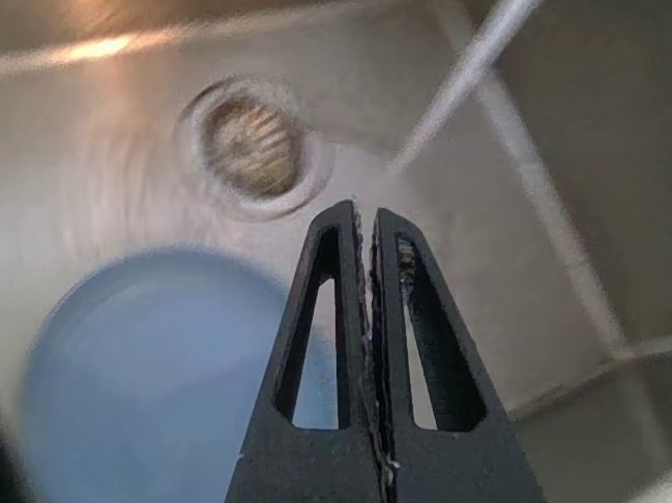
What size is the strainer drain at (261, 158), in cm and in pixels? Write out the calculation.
Actual size ≈ 11.2 cm
Endpoints: (212, 86), (295, 208)
Size in the image = sqrt((295 - 212)^2 + (208 - 86)^2) = 148 px
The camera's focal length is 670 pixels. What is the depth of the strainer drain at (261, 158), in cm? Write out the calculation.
Distance from the camera = focal length * actual size / size in the image = 670 * 11.2 / 148 = 50.7 cm
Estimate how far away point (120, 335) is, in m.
0.435
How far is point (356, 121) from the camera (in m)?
0.543
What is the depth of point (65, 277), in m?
0.443
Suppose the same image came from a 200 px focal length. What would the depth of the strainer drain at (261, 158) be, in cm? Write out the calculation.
Distance from the camera = focal length * actual size / size in the image = 200 * 11.2 / 148 = 15.1 cm
